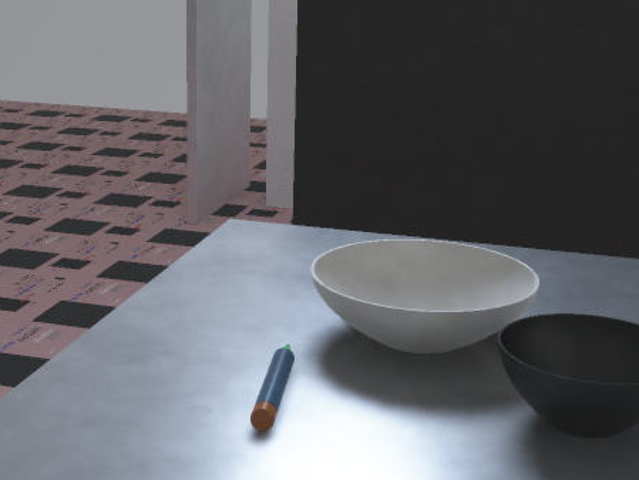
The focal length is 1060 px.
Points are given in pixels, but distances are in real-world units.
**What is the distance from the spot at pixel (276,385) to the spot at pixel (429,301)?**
~192 millimetres

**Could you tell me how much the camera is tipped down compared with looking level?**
~17°

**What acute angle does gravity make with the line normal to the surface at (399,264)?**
~53°

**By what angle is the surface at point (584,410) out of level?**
~60°

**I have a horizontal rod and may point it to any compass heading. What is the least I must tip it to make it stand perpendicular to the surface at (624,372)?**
~38°

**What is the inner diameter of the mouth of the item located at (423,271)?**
~150 millimetres

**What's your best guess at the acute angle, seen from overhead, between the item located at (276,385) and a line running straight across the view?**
~84°

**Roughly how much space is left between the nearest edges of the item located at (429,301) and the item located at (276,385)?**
~37 millimetres

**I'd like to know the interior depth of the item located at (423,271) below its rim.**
~45 millimetres

